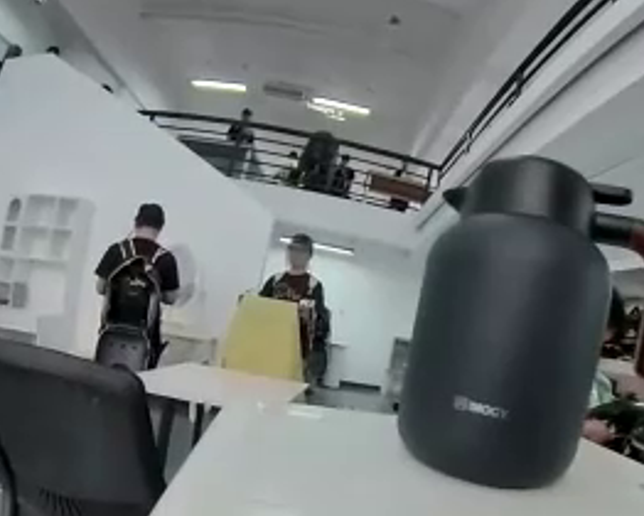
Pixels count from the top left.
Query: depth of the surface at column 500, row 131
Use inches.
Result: Around 106.5 inches.
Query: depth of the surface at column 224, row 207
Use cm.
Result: 409.0 centimetres or so.
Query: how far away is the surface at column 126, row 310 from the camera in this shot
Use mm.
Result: Looks like 2474 millimetres.
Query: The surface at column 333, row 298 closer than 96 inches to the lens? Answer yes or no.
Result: no
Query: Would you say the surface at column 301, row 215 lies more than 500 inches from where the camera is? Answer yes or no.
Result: no
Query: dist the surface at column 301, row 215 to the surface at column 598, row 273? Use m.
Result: They're about 5.555 metres apart.
